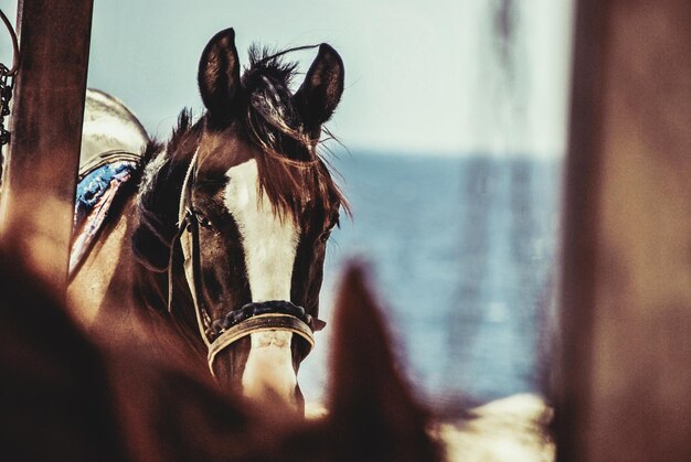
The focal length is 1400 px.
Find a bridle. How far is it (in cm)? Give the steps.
Location: (234, 315)
Edge pixels: (179, 210), (305, 355)
Apparent span = sqrt((305 - 179)^2 + (355 - 210)^2) = 192 px
Real span: about 33.5 cm
Distance = focal length * real span / apparent span = 1400 * 33.5 / 192 = 244.3 cm
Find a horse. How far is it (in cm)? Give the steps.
Location: (220, 221)
Edge pixels: (197, 360), (253, 45)
Apparent span = sqrt((253 - 197)^2 + (360 - 45)^2) = 320 px
Real span: about 57.8 cm
Distance = focal length * real span / apparent span = 1400 * 57.8 / 320 = 252.9 cm
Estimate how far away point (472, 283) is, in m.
1.53
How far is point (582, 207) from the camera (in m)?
1.56
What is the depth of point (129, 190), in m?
2.80
